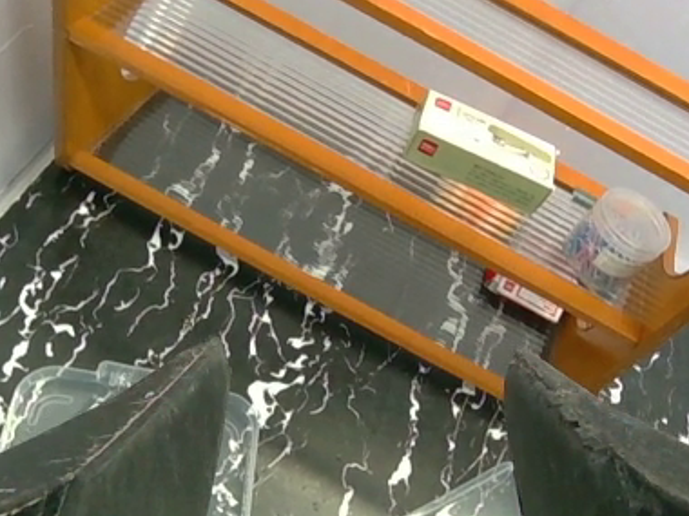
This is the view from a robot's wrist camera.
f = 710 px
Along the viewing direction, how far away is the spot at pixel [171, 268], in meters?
0.610
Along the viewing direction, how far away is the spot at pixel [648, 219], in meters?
0.505
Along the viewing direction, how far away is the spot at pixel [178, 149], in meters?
0.689
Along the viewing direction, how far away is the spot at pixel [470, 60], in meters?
0.406
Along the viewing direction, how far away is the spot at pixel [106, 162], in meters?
0.628
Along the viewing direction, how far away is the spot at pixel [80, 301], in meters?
0.568
